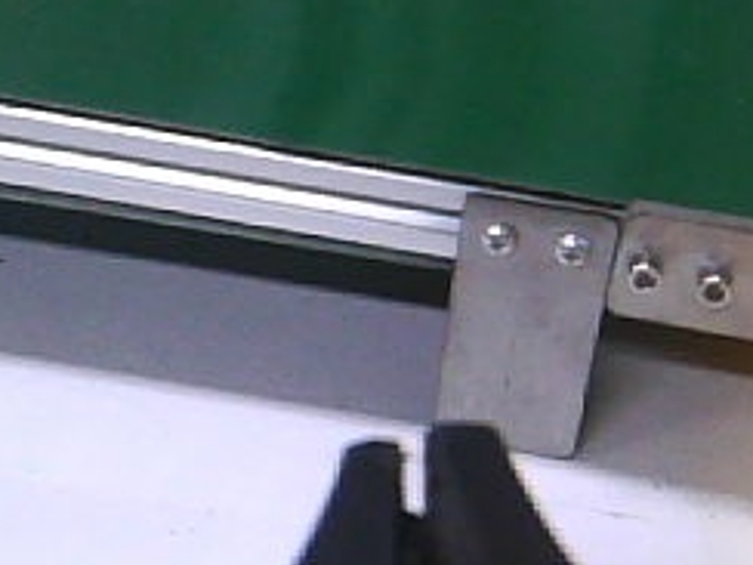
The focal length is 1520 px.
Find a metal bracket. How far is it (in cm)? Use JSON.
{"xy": [529, 282], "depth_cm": 32.8}
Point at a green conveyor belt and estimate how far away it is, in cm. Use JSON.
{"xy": [359, 20], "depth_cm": 37.7}
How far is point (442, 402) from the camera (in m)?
0.349
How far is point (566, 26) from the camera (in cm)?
38.4
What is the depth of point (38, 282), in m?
0.388
